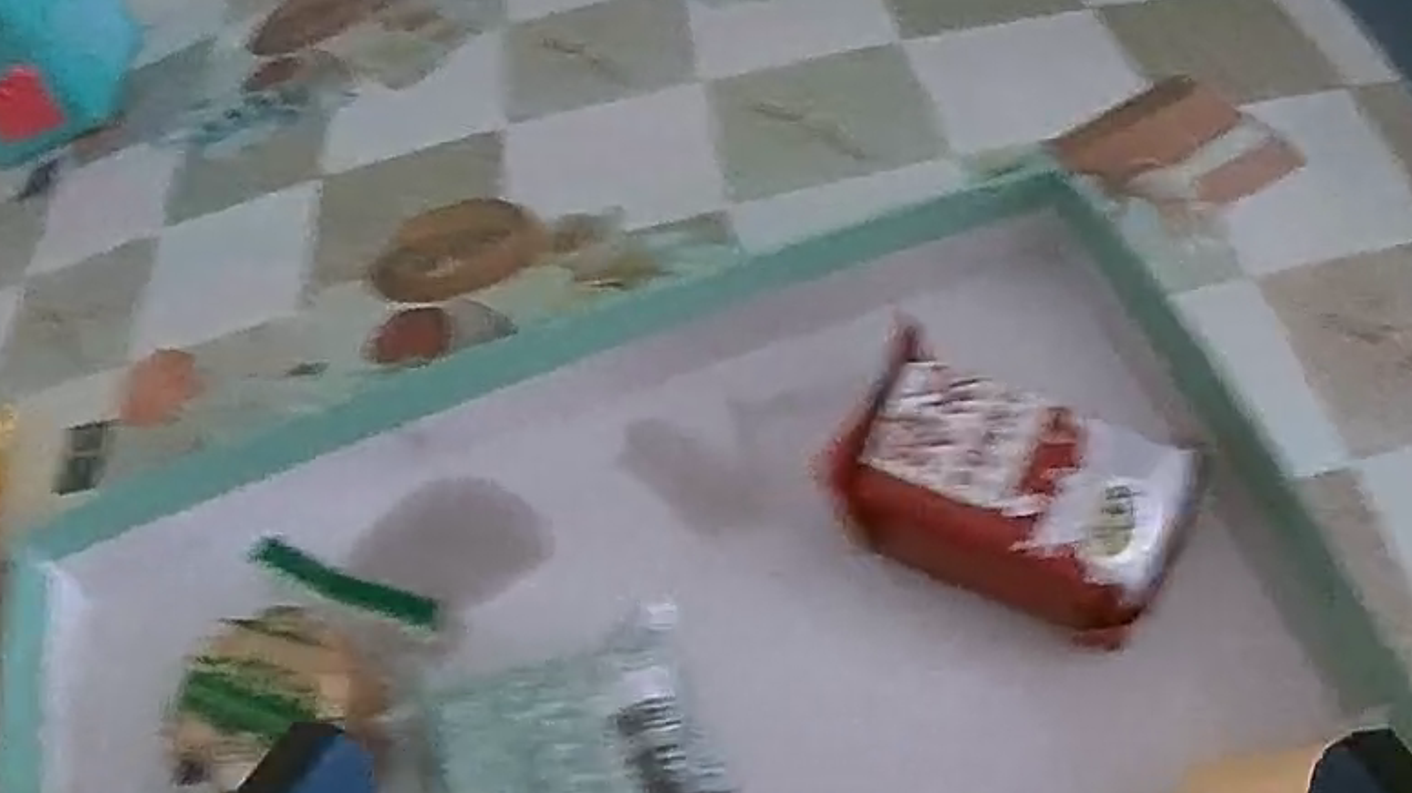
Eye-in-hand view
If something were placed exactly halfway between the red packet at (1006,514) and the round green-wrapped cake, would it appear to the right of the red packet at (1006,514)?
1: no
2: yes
1: no

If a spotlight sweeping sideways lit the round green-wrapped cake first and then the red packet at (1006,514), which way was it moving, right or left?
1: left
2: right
2: right

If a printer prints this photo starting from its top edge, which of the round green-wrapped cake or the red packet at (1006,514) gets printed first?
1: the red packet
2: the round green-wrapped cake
1: the red packet

